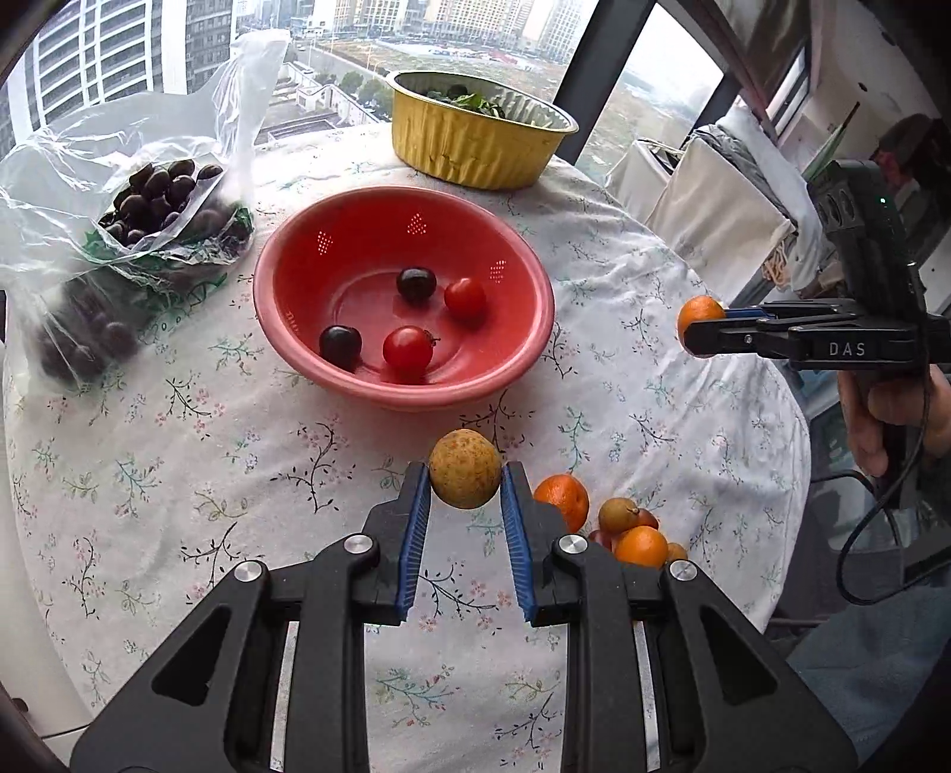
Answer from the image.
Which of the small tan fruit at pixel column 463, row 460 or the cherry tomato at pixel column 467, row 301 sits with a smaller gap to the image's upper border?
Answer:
the cherry tomato
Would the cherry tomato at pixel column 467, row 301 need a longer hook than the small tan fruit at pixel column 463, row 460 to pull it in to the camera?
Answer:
yes
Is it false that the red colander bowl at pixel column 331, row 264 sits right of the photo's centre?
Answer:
yes
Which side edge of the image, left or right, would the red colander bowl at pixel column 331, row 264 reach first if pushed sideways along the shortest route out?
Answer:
left
